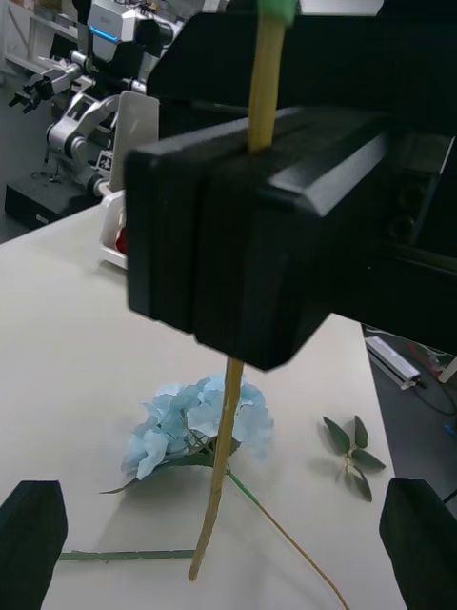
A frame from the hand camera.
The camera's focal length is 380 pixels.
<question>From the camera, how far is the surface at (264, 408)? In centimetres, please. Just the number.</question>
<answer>40.3</answer>
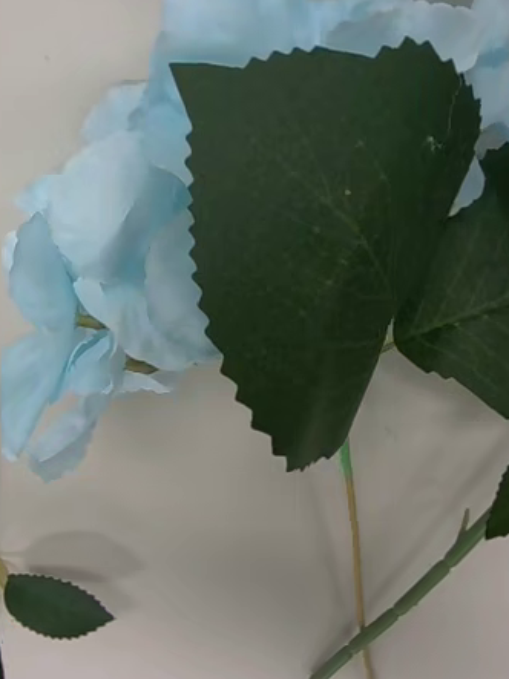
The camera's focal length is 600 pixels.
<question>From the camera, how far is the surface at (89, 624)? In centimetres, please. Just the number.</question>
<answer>23.8</answer>
